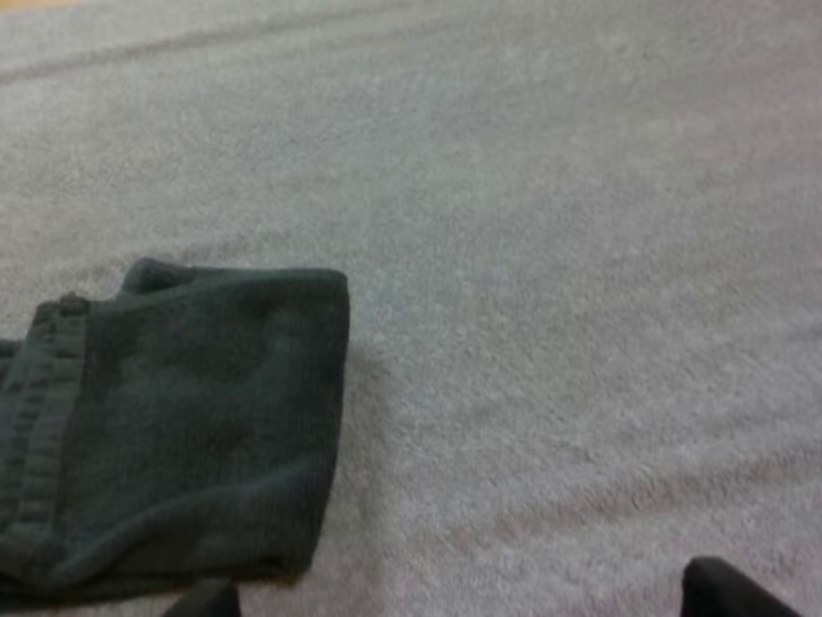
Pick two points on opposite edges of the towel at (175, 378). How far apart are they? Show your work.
Real size ~ 15.2 cm
Edge pixels: (175, 265), (175, 584)
Size in the image = 584 - 265 = 319 px
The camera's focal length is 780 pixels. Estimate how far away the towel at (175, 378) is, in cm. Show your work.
Depth = focal length * real size / size in the image = 780 * 15.2 / 319 = 37.2 cm
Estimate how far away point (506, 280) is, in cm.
42.8
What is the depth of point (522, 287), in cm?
42.6
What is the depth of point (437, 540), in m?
0.34
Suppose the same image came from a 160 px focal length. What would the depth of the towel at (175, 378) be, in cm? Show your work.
Depth = focal length * real size / size in the image = 160 * 15.2 / 319 = 7.6 cm
